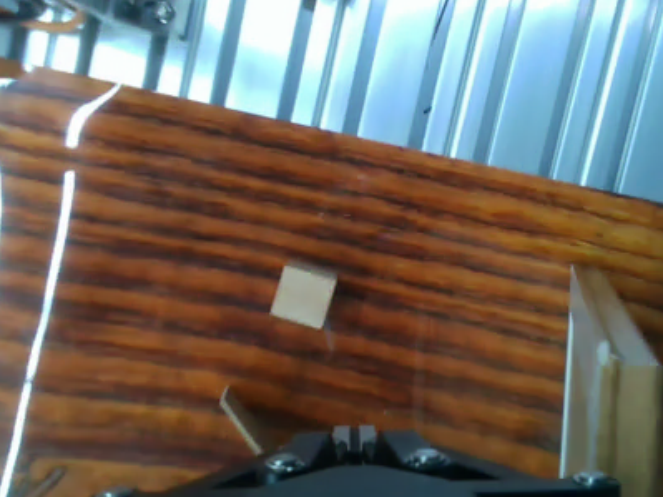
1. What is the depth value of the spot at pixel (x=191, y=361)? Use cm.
45.8 cm
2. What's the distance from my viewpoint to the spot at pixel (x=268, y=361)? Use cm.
45.7 cm
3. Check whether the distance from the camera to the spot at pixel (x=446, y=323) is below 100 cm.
yes
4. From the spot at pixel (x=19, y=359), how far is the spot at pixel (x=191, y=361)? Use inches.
4.0 in
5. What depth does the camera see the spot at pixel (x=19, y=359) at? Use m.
0.461 m
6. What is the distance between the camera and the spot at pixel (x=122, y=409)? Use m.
0.462 m
